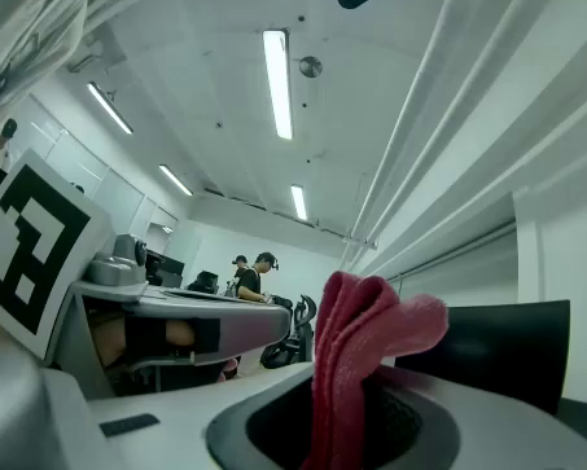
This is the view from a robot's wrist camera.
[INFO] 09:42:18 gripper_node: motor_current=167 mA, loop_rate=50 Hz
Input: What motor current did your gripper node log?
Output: 167 mA
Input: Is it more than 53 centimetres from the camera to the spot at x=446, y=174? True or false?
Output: true
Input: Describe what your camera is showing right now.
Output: A wide-angle, low view of a white room with strip lights on the ceiling, where a bunched reddish-pink cloth stands up close in front, a black-and-white marker board is at the left, and people in dark tops are by a desk in the background.
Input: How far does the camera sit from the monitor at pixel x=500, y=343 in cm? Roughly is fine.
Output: 21 centimetres.
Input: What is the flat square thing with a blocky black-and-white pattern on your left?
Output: A fiducial marker
